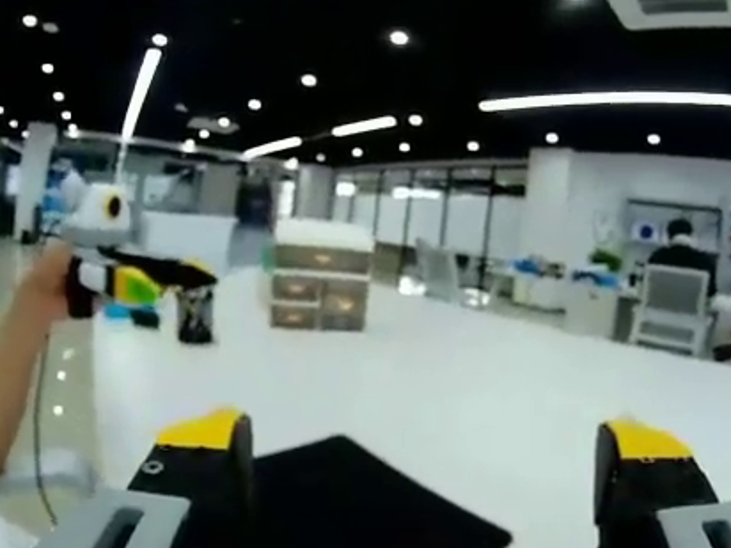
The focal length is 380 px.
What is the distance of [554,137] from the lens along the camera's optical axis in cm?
484.4

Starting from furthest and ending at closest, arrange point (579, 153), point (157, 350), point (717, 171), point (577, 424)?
point (579, 153), point (717, 171), point (157, 350), point (577, 424)

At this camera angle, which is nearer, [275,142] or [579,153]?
[579,153]

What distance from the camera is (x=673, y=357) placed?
0.757 m

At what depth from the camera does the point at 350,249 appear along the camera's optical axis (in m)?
0.870

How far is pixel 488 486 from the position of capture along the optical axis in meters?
0.354

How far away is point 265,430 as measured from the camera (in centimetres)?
45.1

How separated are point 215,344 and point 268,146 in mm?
6377

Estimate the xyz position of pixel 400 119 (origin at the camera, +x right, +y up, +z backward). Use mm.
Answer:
(465, 2300, -5275)

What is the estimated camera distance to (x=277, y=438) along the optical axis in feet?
1.420

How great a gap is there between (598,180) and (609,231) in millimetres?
796

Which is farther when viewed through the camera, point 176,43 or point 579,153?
point 579,153

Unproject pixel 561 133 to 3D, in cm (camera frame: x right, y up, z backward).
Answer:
(287.2, 209.8, -477.5)

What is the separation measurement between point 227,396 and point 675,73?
13.357 ft

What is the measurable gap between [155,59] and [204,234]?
323.2cm

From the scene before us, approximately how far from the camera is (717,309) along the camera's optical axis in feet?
5.473

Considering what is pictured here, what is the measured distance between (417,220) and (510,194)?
1.613m

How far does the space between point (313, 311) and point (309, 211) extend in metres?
5.304

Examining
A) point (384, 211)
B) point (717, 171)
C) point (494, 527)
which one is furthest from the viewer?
point (384, 211)

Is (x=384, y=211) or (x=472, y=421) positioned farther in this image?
(x=384, y=211)

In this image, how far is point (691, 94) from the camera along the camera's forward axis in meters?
2.109

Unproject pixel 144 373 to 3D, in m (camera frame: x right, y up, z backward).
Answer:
(-0.375, -0.168, -0.538)

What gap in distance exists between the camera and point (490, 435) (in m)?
0.466
